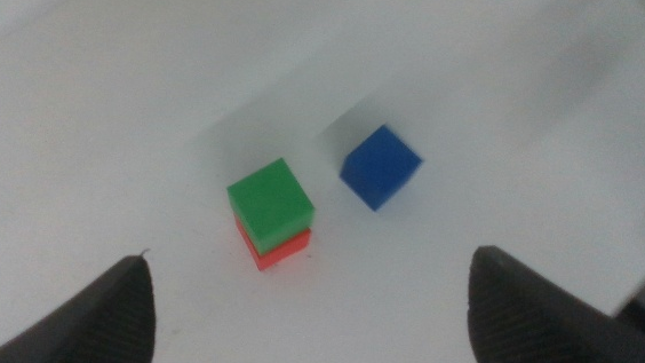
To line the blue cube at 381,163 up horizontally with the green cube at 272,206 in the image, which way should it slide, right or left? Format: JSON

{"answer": "left"}

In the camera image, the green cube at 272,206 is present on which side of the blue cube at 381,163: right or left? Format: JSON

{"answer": "left"}

